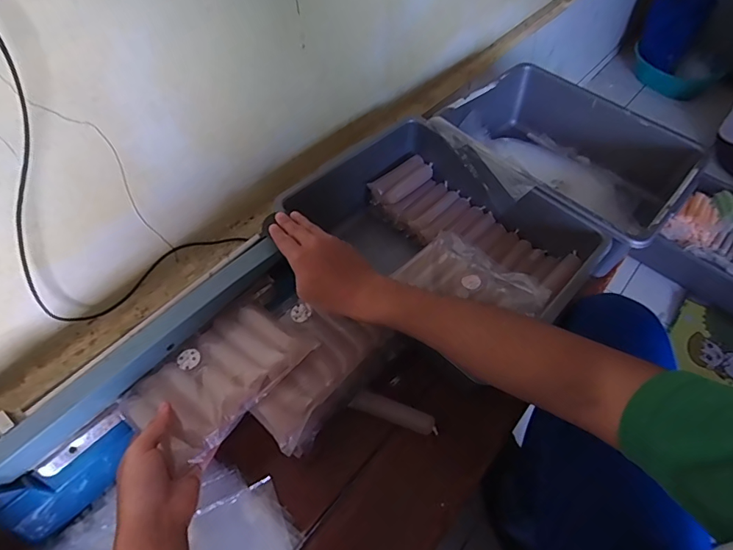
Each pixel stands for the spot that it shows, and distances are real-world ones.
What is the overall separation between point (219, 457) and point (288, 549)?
133mm

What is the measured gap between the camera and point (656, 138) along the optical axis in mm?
749

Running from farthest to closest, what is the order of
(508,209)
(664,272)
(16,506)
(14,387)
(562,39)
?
(562,39), (664,272), (508,209), (14,387), (16,506)

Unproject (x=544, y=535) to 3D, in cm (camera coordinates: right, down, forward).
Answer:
(22.4, 32.6, 54.6)

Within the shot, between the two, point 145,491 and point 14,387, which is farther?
point 14,387

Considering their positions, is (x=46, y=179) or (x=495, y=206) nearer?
(x=46, y=179)

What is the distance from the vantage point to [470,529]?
30.29 inches

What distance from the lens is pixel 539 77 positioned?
0.831m

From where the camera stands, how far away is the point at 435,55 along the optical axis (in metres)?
0.872

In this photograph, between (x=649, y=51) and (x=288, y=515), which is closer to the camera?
(x=288, y=515)

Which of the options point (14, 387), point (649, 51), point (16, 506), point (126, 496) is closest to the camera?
point (126, 496)

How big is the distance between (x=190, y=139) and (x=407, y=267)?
32.3 centimetres

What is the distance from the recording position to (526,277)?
0.570 m

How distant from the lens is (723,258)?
3.029ft

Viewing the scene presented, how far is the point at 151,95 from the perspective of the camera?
0.521 m

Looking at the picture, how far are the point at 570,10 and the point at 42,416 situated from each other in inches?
59.61

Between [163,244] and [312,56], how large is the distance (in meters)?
0.338

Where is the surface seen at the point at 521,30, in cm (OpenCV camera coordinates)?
(38.2, -59.7, 107.0)

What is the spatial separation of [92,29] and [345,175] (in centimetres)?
37.5

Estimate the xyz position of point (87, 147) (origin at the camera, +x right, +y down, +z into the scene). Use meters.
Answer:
(-0.290, -0.134, 0.504)

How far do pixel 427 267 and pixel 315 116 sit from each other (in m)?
0.310

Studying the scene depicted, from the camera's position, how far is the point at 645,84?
1.519 meters

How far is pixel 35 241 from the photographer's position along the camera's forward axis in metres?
0.516
